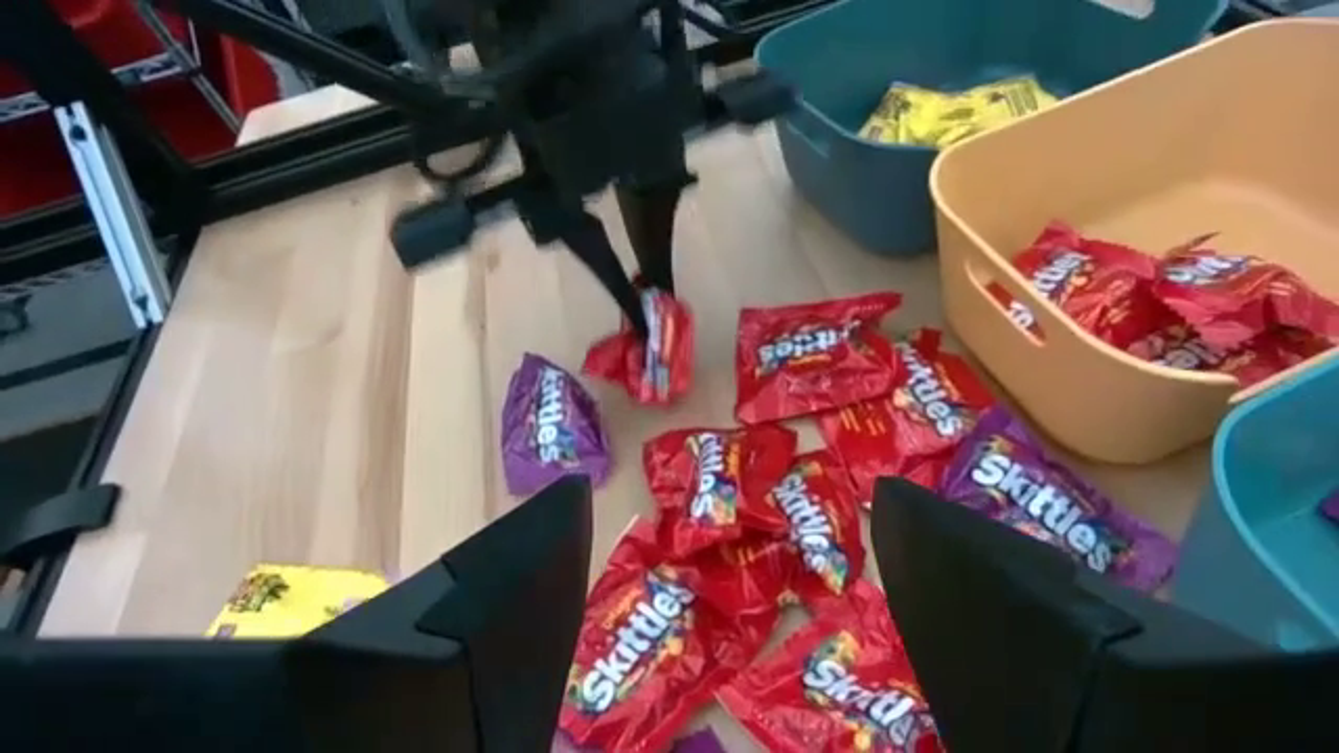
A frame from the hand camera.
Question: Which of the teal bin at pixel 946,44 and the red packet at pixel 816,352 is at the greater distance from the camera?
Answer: teal bin

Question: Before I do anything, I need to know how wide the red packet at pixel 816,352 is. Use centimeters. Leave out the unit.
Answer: 7.1

